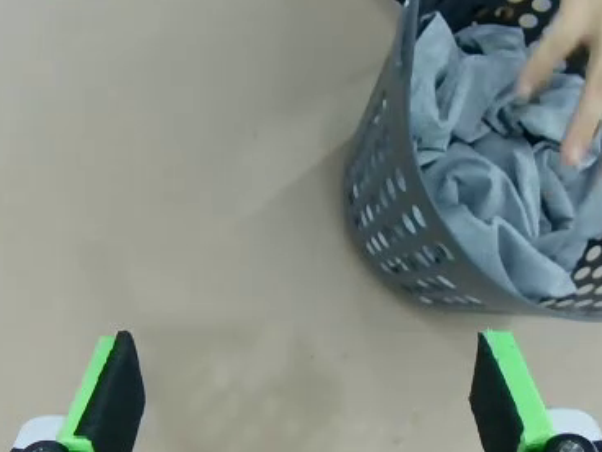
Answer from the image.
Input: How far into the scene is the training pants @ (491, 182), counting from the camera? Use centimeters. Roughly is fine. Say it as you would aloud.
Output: Thirty-nine centimetres
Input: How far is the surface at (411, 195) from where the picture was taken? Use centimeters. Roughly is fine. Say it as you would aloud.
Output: Thirty-two centimetres
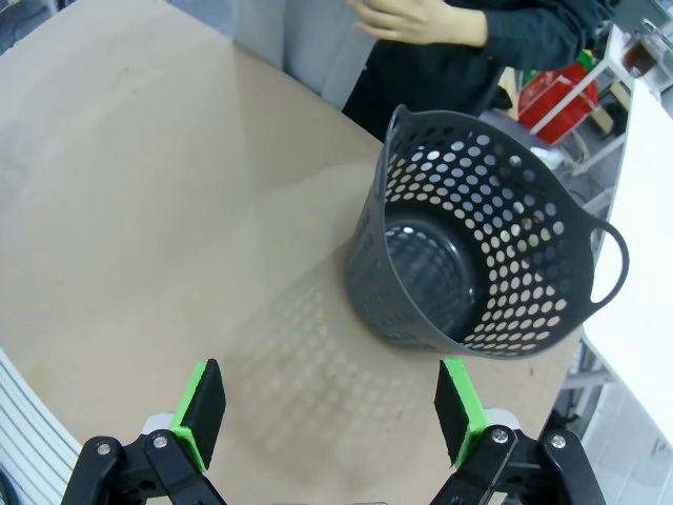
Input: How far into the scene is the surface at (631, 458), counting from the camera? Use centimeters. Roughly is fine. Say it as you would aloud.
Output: Ninety-eight centimetres
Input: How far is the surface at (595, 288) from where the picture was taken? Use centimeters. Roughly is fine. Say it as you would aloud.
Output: Sixty-two centimetres
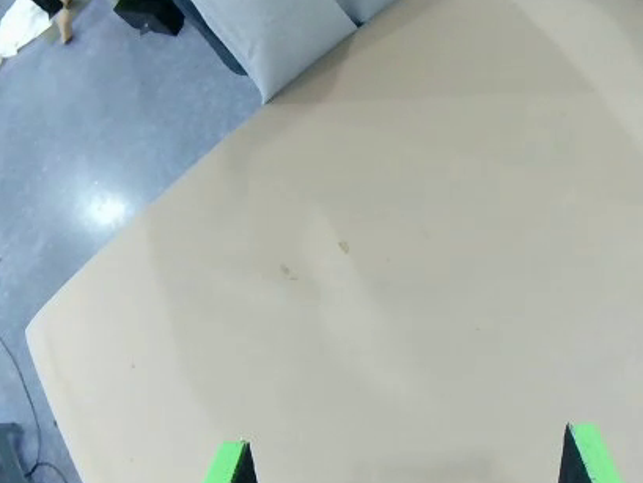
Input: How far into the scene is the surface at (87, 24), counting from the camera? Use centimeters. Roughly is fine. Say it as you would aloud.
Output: Two hundred nineteen centimetres
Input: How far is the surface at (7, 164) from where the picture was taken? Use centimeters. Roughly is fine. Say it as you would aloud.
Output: Two hundred ten centimetres
